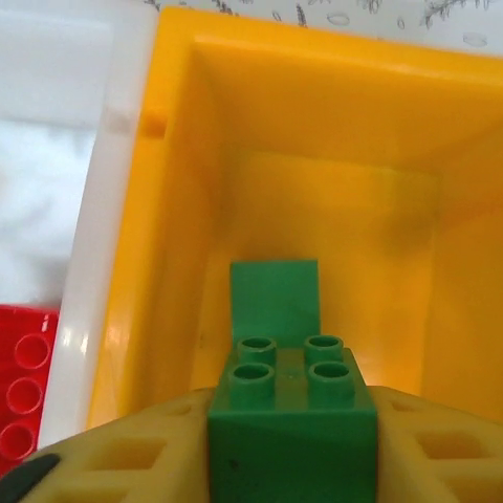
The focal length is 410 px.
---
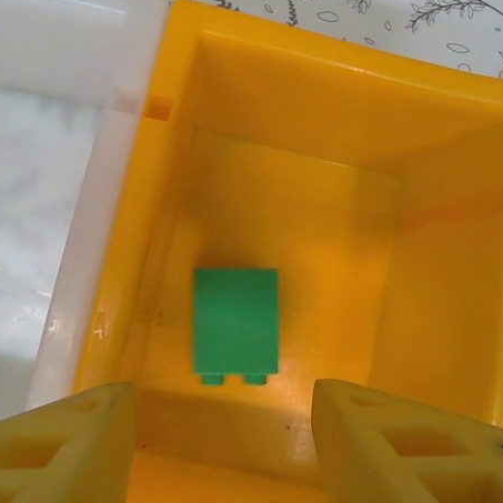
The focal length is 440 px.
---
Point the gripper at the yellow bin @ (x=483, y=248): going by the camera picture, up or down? up
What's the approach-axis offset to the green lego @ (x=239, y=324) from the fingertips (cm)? about 5.8 cm
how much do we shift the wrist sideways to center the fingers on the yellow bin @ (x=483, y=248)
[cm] right by 8.3 cm
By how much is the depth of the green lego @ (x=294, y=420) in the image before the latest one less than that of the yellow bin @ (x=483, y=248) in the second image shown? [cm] 6.4 cm
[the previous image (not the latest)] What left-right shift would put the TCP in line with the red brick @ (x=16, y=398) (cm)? left by 10.0 cm
